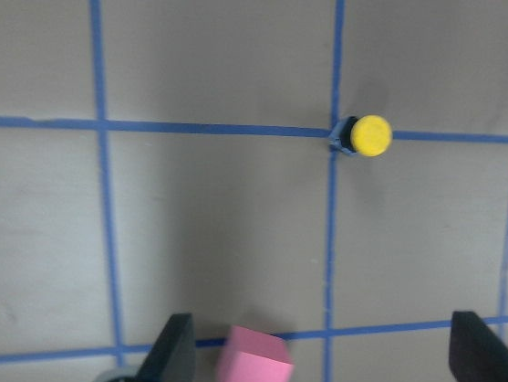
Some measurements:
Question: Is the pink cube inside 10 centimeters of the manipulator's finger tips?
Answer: no

